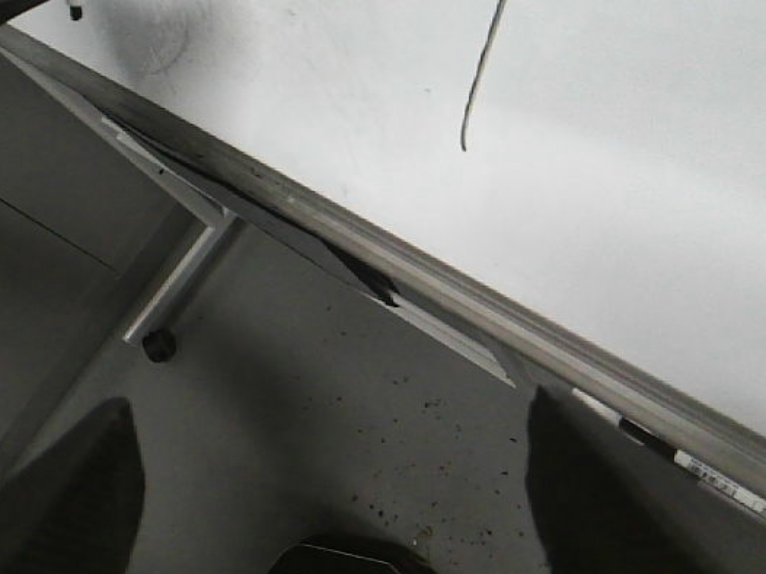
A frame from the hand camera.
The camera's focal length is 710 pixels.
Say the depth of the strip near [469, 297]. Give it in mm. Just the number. 290
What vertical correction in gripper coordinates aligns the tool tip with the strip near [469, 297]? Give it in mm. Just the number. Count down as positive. 48
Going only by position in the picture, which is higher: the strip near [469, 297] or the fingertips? the strip near [469, 297]
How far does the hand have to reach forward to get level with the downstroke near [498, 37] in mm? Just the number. 151
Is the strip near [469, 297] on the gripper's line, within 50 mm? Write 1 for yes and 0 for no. 0
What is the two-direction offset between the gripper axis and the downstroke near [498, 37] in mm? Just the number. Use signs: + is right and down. (58, -54)
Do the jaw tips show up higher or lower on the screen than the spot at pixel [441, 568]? higher
